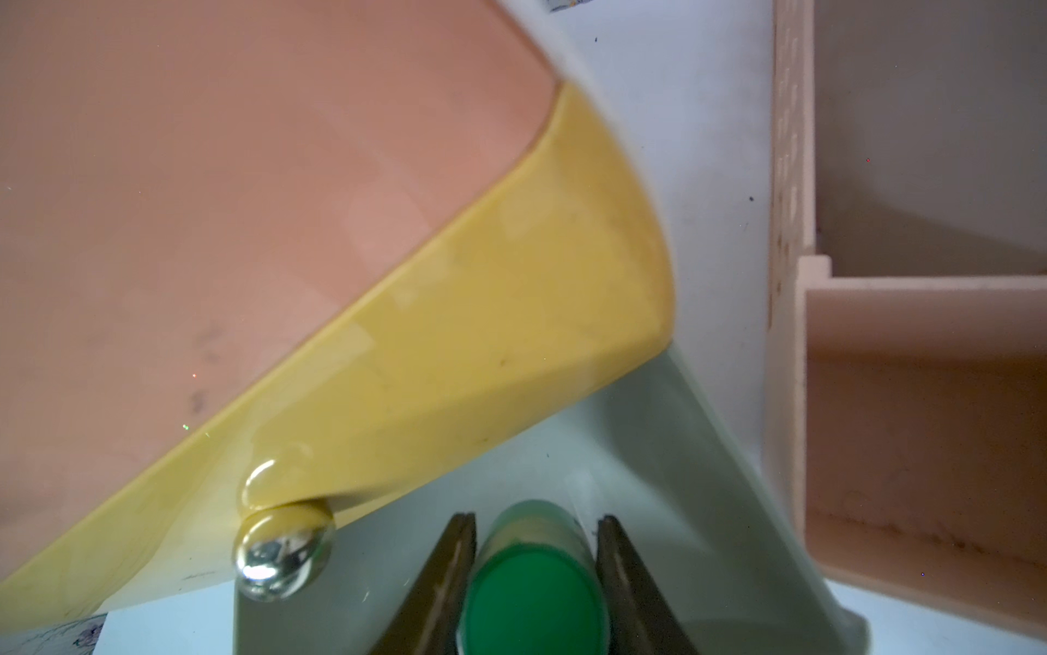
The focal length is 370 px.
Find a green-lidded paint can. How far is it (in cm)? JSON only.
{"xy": [535, 596], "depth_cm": 7.1}
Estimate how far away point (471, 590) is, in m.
0.070
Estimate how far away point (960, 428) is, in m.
0.136
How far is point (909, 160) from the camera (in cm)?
16.2
